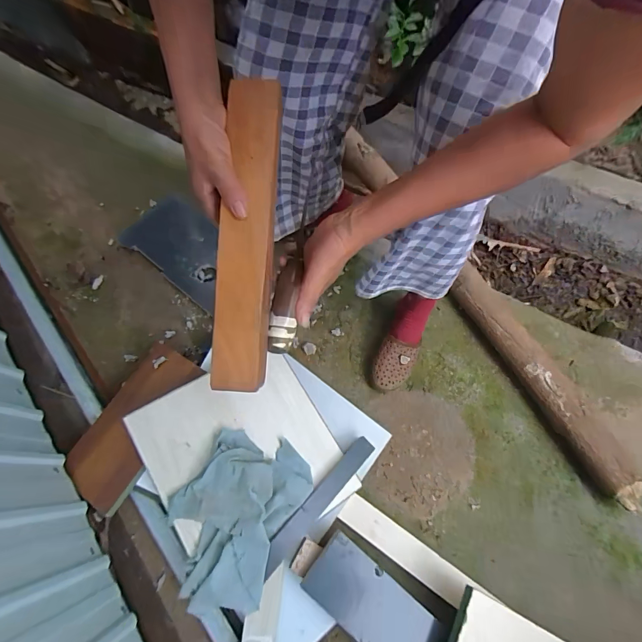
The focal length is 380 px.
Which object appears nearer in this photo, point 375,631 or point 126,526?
point 375,631

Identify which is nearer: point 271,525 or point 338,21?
point 338,21

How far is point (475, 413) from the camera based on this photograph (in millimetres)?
790

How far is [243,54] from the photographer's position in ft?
1.569

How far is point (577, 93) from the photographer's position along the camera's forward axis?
0.976ft

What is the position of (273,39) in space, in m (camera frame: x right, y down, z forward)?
(-0.058, -0.341, 0.458)

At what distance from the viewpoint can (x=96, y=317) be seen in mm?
868

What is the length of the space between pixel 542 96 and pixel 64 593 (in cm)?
76.5

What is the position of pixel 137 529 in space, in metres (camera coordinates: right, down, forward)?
(-0.326, 0.372, 0.673)

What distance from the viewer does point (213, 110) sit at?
0.368 metres

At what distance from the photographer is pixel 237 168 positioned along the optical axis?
379 millimetres

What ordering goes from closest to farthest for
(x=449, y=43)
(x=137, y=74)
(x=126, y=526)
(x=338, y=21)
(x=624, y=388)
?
(x=449, y=43) < (x=338, y=21) < (x=126, y=526) < (x=624, y=388) < (x=137, y=74)

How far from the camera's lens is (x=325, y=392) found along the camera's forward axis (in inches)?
28.50

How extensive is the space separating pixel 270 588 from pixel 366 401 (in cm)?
36.0

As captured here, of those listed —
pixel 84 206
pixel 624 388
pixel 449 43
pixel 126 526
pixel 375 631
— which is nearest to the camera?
pixel 449 43

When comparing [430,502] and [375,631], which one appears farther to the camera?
[430,502]

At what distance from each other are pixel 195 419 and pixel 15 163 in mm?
1011

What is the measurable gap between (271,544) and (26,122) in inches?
57.93

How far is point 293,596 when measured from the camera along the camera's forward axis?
23.55 inches

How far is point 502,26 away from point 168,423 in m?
0.676

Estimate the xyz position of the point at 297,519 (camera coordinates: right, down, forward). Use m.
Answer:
(-0.038, 0.319, 0.608)

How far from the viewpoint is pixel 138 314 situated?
84.6 centimetres

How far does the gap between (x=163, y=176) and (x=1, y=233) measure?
15.81 inches
